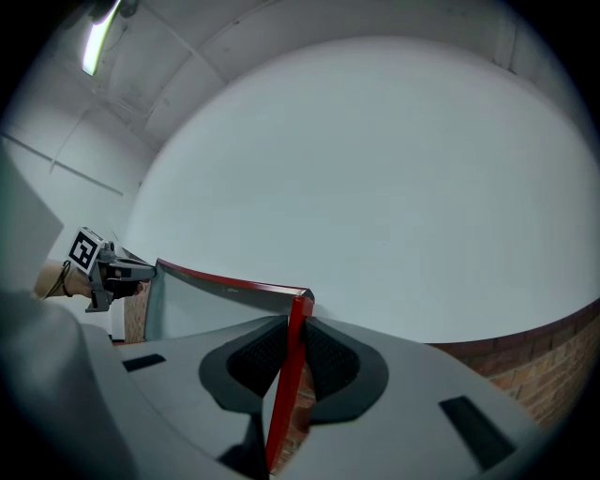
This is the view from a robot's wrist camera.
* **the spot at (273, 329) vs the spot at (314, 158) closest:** The spot at (273, 329).
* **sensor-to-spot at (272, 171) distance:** 21.4 centimetres.
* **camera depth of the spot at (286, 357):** 9.1 centimetres.
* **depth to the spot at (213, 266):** 20.7 centimetres.
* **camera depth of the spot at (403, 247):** 12.2 centimetres.
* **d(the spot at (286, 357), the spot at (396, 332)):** 10.1 centimetres.
